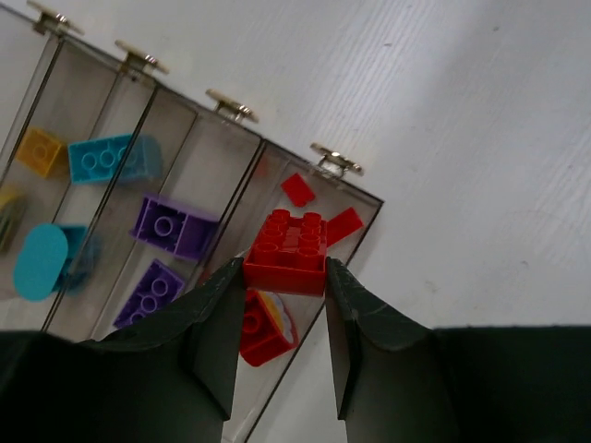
Compared with point (245, 351), is point (247, 371) farther from the camera? Yep.
Please report the distance between the lens and point (434, 300). Answer in inches. Roughly is fine. Digits only. 10
Estimate the distance from the camera to point (178, 134). Answer in inches. Roughly is fine. Digits only. 11
What's the distance to point (322, 350) from the camera position, in inches? Roughly is fine. Digits only. 11
